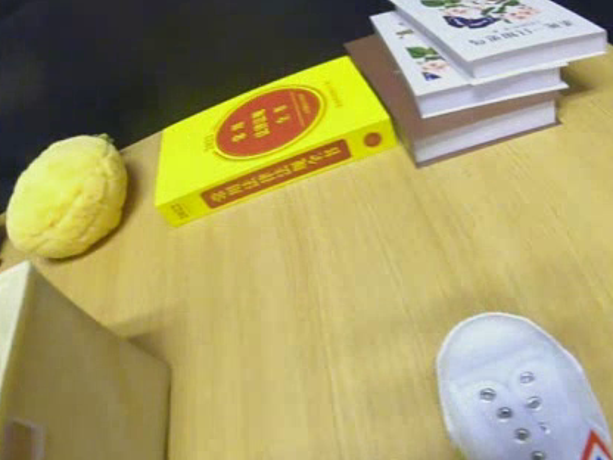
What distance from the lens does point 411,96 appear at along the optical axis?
0.477 m

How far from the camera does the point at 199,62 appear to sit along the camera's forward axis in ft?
2.382

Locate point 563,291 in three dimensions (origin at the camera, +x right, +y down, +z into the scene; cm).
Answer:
(18.6, 4.4, 31.1)

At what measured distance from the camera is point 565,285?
0.314 m

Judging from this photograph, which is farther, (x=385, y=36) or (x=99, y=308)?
(x=385, y=36)

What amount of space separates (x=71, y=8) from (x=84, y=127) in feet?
0.854

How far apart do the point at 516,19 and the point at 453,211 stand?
0.830ft

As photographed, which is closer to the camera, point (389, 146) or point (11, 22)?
point (389, 146)

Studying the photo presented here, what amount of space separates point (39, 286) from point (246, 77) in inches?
23.12

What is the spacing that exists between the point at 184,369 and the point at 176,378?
11 mm

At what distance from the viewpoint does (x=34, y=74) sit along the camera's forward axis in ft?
2.308

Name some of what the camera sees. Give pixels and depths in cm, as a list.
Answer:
- table [327,353]: 34.4 cm
- box [33,395]: 22.2 cm
- yellow plush ball [68,198]: 49.9 cm
- yellow book [271,136]: 51.2 cm

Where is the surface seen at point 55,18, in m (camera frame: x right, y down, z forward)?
(-0.384, -0.404, 0.632)

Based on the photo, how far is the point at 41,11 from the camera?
617mm

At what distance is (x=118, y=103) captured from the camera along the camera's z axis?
768 millimetres

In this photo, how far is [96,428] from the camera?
260mm

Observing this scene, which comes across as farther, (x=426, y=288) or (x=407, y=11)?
(x=407, y=11)

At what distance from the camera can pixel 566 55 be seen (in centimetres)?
38.5
